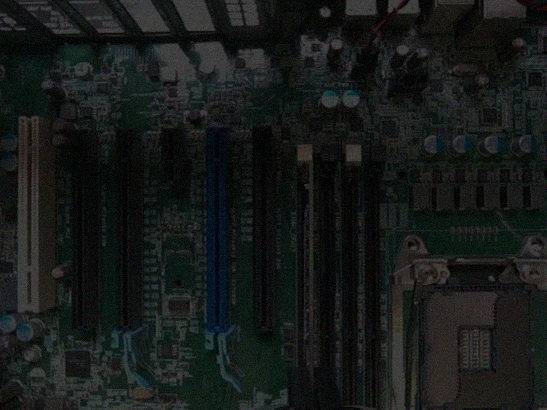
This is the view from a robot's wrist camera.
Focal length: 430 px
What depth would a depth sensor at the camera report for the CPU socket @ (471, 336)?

192 millimetres, roughly.

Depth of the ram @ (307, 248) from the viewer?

The ram @ (307, 248) sits about 196 millimetres away.

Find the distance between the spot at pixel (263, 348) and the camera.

Somewhere near 196 millimetres.

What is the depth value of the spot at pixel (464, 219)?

About 196 millimetres from the camera.

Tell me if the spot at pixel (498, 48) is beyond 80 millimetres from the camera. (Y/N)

Y.

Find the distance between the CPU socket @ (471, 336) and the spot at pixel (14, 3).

It comes to 238 millimetres.

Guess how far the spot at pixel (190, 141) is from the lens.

It's about 202 millimetres away.

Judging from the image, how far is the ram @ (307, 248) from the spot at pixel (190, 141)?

Looks like 73 millimetres.

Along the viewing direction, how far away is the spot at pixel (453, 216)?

Roughly 196 millimetres from the viewpoint.

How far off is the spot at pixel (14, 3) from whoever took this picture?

Roughly 173 millimetres.

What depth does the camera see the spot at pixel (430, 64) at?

Depth: 201 millimetres.

